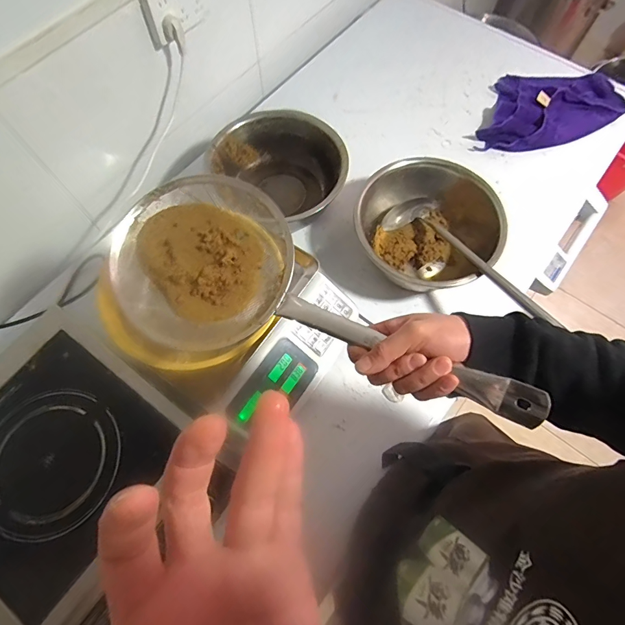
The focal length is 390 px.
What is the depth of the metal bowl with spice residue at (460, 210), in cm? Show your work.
Edge pixels: (354, 224), (508, 224)
Real span ≈ 32.7 cm
Apparent span = 508 − 354 = 154 px
Distance = focal length × real span / apparent span = 390 × 32.7 / 154 = 82.8 cm
